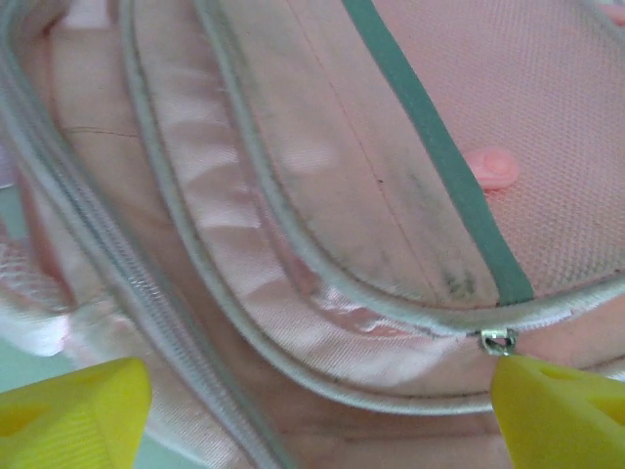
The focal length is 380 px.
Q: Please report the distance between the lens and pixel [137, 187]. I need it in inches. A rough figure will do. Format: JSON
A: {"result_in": 6}
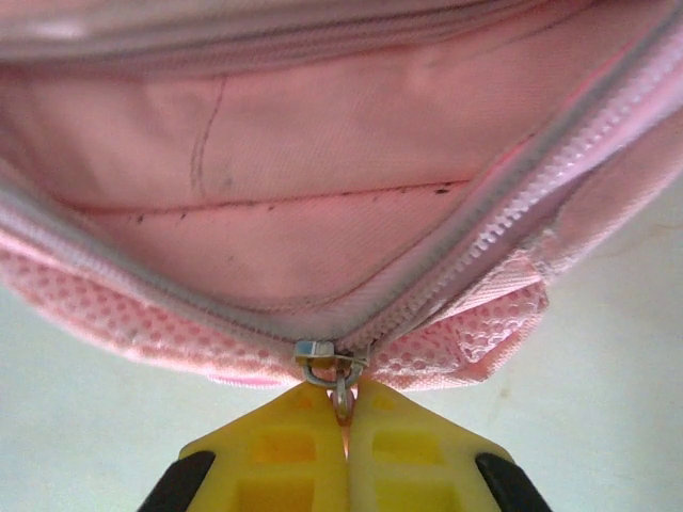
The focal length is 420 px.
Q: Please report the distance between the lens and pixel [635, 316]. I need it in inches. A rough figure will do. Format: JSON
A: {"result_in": 6}
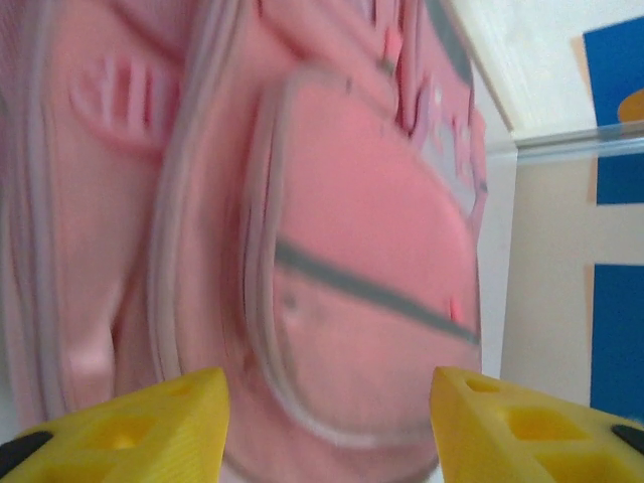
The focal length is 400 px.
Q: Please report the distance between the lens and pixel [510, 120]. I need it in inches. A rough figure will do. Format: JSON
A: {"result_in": 29}
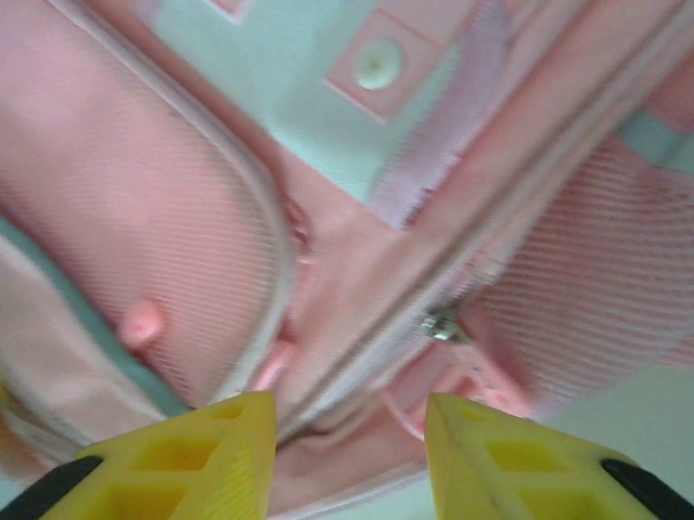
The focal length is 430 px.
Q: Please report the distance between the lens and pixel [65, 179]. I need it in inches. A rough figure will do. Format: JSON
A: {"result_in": 7}
